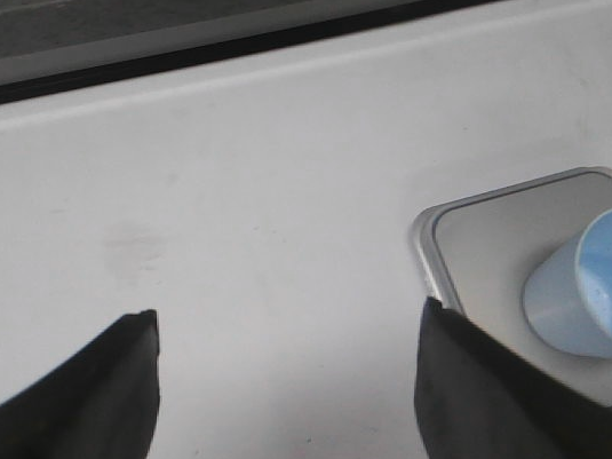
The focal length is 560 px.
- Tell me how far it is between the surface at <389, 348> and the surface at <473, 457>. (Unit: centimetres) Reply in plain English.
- The Euclidean distance from the surface at <389, 348> to the surface at <473, 457> measures 27.9 centimetres.
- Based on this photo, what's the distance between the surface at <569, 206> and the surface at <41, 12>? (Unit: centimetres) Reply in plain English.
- The 3D distance between the surface at <569, 206> and the surface at <41, 12> comes to 33.9 centimetres.
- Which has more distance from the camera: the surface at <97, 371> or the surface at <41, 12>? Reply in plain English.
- Of the surface at <41, 12> and the surface at <97, 371>, the more distant from the viewpoint is the surface at <41, 12>.
